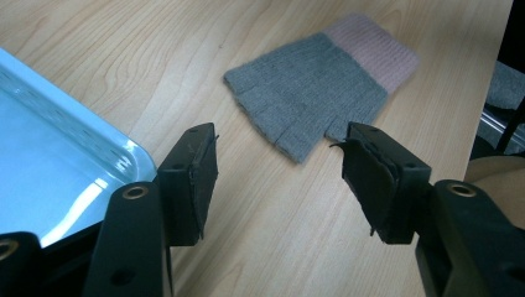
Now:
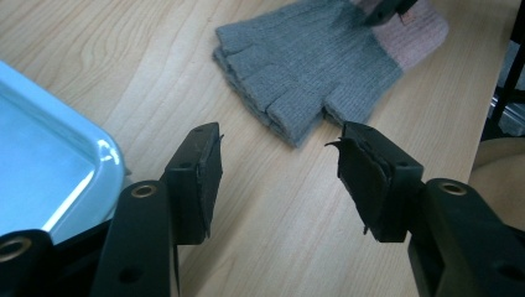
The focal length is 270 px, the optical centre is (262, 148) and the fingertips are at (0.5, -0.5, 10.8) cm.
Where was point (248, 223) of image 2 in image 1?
[255, 232]
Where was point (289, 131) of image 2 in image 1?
[292, 148]
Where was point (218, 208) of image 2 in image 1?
[227, 218]
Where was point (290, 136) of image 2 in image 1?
[293, 153]
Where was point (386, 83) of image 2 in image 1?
[379, 106]
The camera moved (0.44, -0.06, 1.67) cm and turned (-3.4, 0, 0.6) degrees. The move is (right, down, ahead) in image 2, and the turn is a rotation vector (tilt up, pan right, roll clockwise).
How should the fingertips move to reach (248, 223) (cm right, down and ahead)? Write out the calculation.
Same point in image 1: (255, 232)
Lens distortion: small
Corrected for the turn = (255, 232) rotated by (3.4, 0, -0.6) degrees = (256, 215)
Parallax in x = 256 − 248 = 8 px, too small to triangulate
Depth ≈ 16.6 cm
Right of the camera = (x − centre x) × depth ÷ focal length = (248 − 262) × 16.6 ÷ 270 = -0.9 cm
Down from the camera = (y − centre y) × depth ÷ focal length = (223 − 148) × 16.6 ÷ 270 = 4.6 cm
Offset = (right, down, depth) − fingertips = (-0.9, 4.6, 16.6) − (0.5, -0.5, 10.8) = (-1.4, 5.1, 5.8) cm
Is that point where the fingertips would close? no
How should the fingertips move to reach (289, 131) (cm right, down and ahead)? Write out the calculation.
Same point in image 1: (292, 148)
Lens distortion: small
Corrected for the turn = (292, 148) rotated by (3.4, 0, -0.6) degrees = (292, 132)
Parallax in x = 292 − 289 = 3 px, too small to triangulate
Depth ≈ 18.1 cm
Right of the camera = (x − centre x) × depth ÷ focal length = (289 − 262) × 18.1 ÷ 270 = 1.8 cm
Down from the camera = (y − centre y) × depth ÷ focal length = (131 − 148) × 18.1 ÷ 270 = -1.1 cm
Offset = (right, down, depth) − fingertips = (1.8, -1.1, 18.1) − (0.5, -0.5, 10.8) = (1.3, -0.6, 7.3) cm
Is that point where the fingertips would close? no
